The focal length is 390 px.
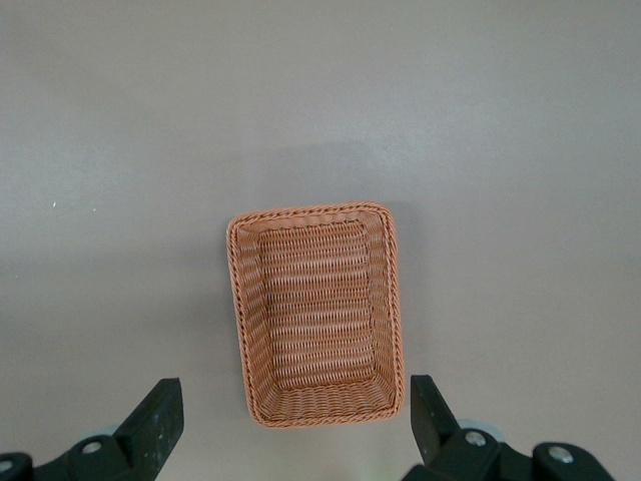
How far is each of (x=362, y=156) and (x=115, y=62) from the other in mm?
403

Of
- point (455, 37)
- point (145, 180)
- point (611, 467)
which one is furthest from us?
point (611, 467)

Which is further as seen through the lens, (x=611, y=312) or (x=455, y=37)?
(x=611, y=312)

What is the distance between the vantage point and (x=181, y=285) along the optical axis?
633mm

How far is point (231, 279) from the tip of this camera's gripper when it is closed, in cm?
43.1

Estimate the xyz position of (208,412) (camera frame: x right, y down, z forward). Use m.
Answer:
(-0.196, 0.293, 0.662)

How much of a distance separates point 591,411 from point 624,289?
0.707ft

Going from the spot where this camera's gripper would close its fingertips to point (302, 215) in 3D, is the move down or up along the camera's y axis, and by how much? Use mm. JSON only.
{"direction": "up", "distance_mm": 98}

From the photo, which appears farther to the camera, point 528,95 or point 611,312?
point 611,312

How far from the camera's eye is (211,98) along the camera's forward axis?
59.0 cm

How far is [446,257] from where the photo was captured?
61.8 centimetres

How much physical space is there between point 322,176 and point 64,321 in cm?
49.3

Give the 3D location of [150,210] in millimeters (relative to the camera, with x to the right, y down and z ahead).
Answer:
(-275, -50, 617)

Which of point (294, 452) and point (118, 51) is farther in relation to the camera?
point (294, 452)

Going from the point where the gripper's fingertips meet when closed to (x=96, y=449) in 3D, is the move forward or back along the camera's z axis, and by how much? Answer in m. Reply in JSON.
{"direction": "back", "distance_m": 0.062}

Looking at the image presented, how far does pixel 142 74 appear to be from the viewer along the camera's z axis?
587 millimetres

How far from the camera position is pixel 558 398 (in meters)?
0.65

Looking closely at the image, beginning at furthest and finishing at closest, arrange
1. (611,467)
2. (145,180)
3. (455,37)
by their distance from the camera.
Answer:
(611,467), (145,180), (455,37)

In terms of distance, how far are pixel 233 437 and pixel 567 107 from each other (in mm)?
758

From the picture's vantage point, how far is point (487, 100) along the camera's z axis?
58.1cm

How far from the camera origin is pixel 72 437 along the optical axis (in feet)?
2.22

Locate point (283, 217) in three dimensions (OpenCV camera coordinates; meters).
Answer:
(-0.058, -0.036, 0.576)

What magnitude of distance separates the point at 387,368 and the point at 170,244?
399 mm

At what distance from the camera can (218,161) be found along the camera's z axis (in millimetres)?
604

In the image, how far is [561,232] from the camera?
1.993 ft

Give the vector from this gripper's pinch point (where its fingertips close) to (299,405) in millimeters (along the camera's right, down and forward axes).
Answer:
(-27, 205, 463)

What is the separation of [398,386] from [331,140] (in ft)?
1.28
